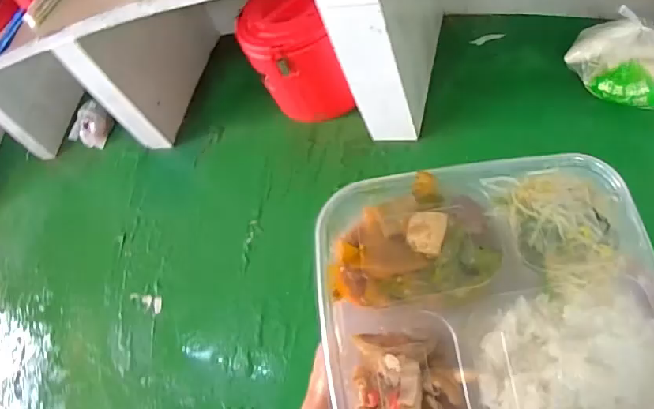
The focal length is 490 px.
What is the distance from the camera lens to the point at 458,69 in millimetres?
1762

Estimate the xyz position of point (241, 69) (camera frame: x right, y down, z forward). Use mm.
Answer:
(-432, -618, 2209)

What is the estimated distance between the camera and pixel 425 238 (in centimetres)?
32.9

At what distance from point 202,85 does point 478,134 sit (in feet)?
4.49

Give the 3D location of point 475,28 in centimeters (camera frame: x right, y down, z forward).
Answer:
(56.3, -72.9, 182.5)

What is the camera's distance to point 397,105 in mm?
1440

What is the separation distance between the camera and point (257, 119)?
77.79 inches

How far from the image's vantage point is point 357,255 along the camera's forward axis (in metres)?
0.34

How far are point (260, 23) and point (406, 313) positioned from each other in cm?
144.8

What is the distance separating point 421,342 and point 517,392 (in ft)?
0.24

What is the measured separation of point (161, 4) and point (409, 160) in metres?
0.94

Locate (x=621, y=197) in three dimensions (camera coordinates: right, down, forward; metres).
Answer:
(0.211, -0.007, 0.305)

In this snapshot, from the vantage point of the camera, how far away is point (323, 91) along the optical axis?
5.113 ft

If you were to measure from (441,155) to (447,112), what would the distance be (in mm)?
201

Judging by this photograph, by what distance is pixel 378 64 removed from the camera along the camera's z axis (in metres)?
1.29

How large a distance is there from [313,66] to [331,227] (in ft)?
4.04

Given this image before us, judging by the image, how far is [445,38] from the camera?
187.8 centimetres

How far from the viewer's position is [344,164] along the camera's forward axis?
5.683 feet
